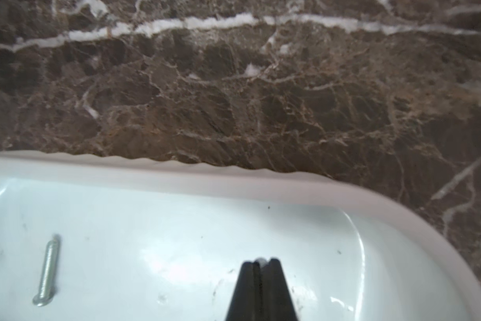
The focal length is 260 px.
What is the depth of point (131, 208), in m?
0.146
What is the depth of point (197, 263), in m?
0.143
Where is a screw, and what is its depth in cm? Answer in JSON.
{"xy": [45, 295], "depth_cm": 15.3}
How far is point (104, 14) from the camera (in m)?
0.146
